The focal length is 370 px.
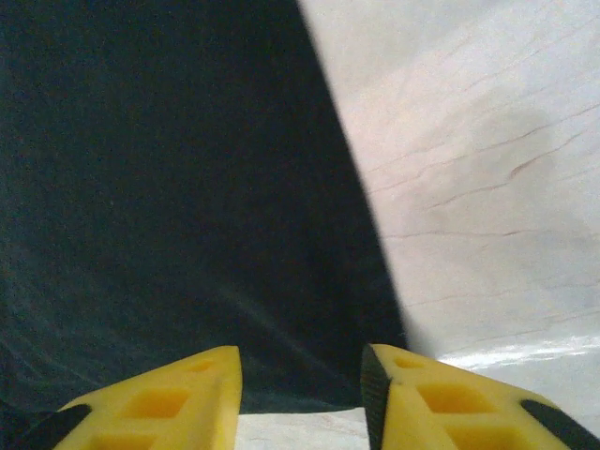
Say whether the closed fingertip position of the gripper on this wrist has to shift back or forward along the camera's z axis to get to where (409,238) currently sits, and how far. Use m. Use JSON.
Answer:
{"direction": "forward", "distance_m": 0.079}

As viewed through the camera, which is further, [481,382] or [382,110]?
[382,110]

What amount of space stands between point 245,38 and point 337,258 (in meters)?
0.124

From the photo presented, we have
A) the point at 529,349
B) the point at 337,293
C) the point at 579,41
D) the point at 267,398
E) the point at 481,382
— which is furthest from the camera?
the point at 267,398

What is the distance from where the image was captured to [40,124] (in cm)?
28.1

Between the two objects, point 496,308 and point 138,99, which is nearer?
point 496,308

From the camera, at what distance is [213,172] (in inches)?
8.44

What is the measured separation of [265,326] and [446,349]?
0.096m

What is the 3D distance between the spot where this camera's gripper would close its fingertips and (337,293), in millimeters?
100

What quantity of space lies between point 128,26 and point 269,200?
0.144 m

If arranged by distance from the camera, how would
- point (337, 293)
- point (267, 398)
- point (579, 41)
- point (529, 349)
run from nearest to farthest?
point (579, 41), point (529, 349), point (337, 293), point (267, 398)

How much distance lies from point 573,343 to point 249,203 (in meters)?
0.161

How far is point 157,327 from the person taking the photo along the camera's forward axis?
256 millimetres

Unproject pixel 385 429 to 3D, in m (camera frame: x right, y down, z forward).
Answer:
(0.018, 0.040, 0.072)

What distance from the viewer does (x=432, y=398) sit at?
2.79 inches

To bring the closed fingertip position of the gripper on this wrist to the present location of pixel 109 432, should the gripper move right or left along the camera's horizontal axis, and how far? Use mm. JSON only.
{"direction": "left", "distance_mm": 31}

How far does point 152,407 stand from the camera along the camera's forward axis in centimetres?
7.1

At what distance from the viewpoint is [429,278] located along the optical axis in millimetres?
171

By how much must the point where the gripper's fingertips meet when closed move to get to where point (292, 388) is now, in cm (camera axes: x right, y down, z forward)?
(-0.4, 5.8, 11.7)

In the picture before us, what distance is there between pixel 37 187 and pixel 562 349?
36.2 centimetres

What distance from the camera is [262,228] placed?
20.4 centimetres

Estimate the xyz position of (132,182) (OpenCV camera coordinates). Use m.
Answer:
(-0.108, -0.029, 0.244)

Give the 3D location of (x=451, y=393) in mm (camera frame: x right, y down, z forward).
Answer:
(30, 32, 70)

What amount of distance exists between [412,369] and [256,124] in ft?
0.508

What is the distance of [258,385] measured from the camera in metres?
0.221

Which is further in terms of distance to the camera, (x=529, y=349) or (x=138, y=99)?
(x=138, y=99)

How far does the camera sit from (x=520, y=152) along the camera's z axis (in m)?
0.144
